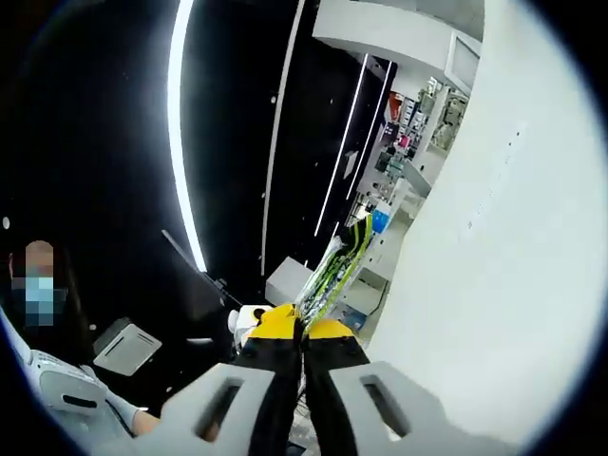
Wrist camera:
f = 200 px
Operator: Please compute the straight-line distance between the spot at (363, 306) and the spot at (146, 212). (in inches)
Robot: My estimate is 141.1 in.
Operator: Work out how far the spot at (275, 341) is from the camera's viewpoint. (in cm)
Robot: I'd say 7.9 cm.
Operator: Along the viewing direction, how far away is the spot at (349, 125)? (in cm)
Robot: I'd say 435.7 cm.
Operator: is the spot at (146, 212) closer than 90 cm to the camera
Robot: no
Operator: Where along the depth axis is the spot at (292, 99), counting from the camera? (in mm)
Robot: The depth is 2528 mm.
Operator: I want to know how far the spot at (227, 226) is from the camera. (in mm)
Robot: 2843 mm, roughly.
